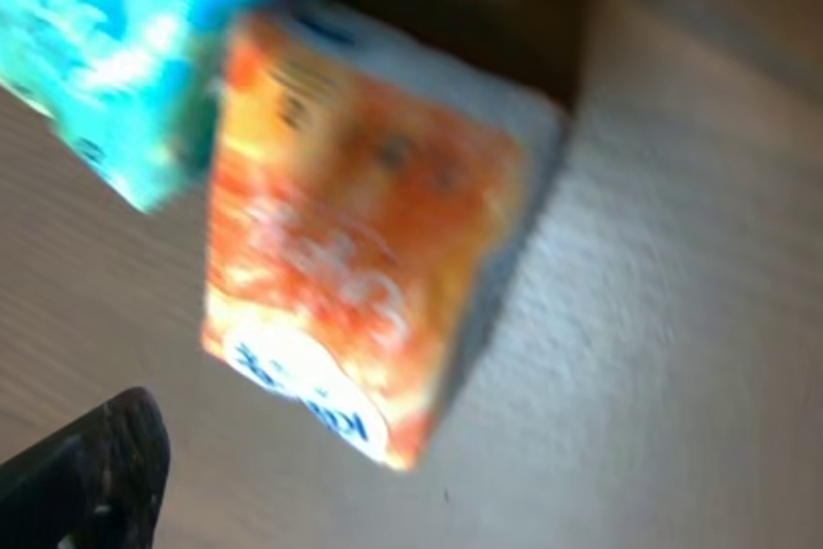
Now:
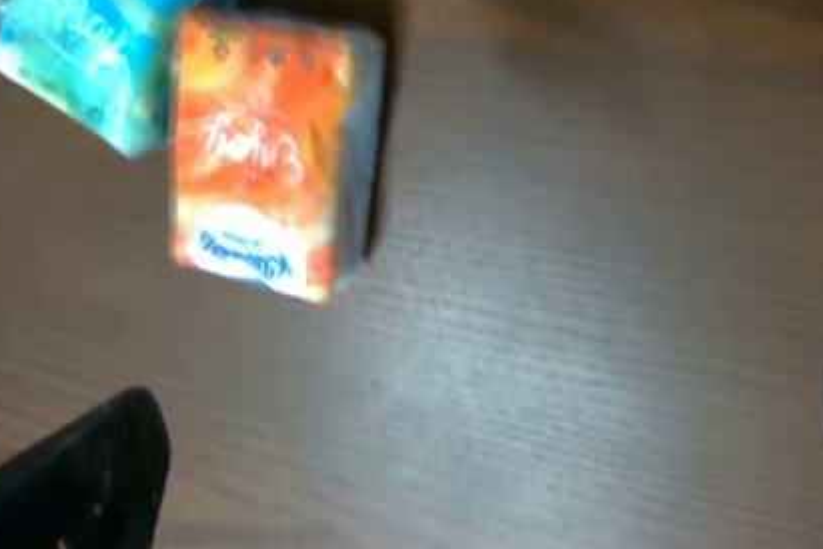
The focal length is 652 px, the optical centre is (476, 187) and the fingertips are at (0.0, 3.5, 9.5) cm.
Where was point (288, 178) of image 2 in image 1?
[381, 333]
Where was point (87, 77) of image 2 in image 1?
[75, 100]
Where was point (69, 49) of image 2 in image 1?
[46, 50]
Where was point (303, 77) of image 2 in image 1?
[431, 197]
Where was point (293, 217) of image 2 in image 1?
[379, 380]
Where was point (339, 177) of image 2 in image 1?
[455, 330]
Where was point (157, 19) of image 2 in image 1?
[190, 34]
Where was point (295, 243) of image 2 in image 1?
[376, 409]
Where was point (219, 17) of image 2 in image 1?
[296, 42]
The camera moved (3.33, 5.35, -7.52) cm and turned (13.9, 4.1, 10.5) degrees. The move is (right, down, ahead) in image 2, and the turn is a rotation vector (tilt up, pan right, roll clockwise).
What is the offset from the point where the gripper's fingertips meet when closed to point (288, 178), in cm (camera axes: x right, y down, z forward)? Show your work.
In image 1: (381, 333)
Lens distortion: small
Corrected for the turn = (381, 333) rotated by (-13.9, -4.1, -10.5) degrees = (368, 536)
Shift in y = 536 − 178 = 358 px
Pixels from centre = 536 − 187 = 349 px
Depth = (focal length × move down − pixels from centre × move ahead) / shift = (652 × 5.35 − 349 × (-7.52)) / 358 = (3488.2 − (-2624.48)) / 358 = 6112.68 / 358 = 17.1 cm
Right of the camera = (x − centre x) × depth / focal length = (288 − 476) × 17.1 / 652 = -4.9 cm
Down from the camera = (y − centre y) × depth / focal length = (178 − 187) × 17.1 / 652 = -0.2 cm
Offset = (right, down, depth) − fingertips = (-4.9, -0.2, 17.1) − (0.0, 3.5, 9.5) = (-4.9, -3.7, 7.6) cm
Is that point where the fingertips would close? no
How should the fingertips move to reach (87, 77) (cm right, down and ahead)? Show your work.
In image 1: (75, 100)
Lens distortion: small
Corrected for the turn = (75, 100) rotated by (-13.9, -4.1, -10.5) degrees = (8, 342)
Shift in y = 342 − 77 = 265 px
Pixels from centre = 342 − 187 = 155 px
Depth = (focal length × move down − pixels from centre × move ahead) / shift = (652 × 5.35 − 155 × (-7.52)) / 265 = (3488.2 − (-1165.6)) / 265 = 4653.8 / 265 = 17.6 cm
Right of the camera = (x − centre x) × depth / focal length = (87 − 476) × 17.6 / 652 = -10.5 cm
Down from the camera = (y − centre y) × depth / focal length = (77 − 187) × 17.6 / 652 = -3.0 cm
Offset = (right, down, depth) − fingertips = (-10.5, -3.0, 17.6) − (0.0, 3.5, 9.5) = (-10.5, -6.5, 8.1) cm
Is that point where the fingertips would close? no
